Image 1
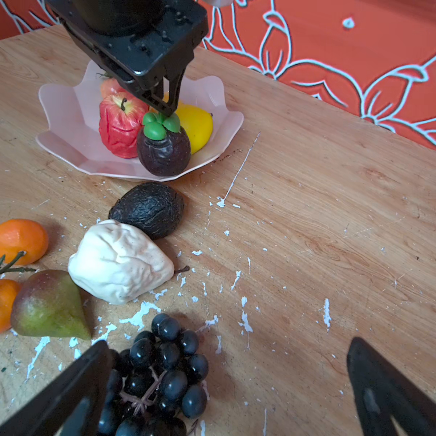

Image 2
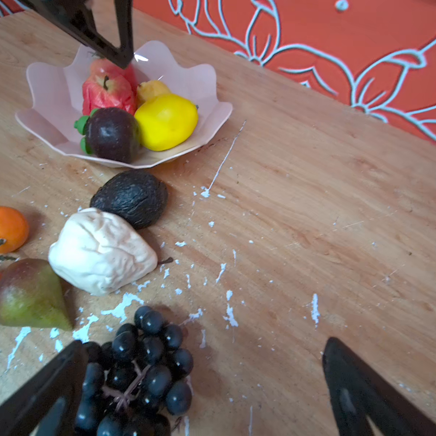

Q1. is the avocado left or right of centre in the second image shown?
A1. left

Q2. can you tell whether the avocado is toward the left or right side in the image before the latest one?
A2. left

